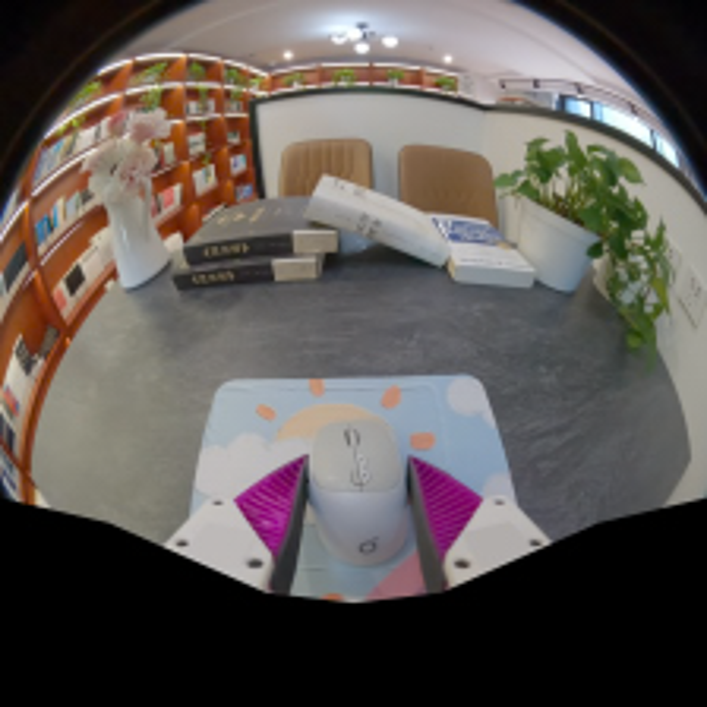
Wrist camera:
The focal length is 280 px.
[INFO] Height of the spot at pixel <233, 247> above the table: 5.2 centimetres
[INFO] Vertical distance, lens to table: 20.2 centimetres
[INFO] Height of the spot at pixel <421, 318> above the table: 0.0 centimetres
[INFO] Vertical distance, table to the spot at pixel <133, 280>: 1.8 centimetres
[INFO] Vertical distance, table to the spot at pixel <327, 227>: 6.3 centimetres
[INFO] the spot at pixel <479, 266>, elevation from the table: 2.8 centimetres
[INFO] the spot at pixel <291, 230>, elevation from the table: 6.4 centimetres
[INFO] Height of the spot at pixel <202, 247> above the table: 5.9 centimetres
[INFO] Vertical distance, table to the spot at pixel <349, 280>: 0.0 centimetres
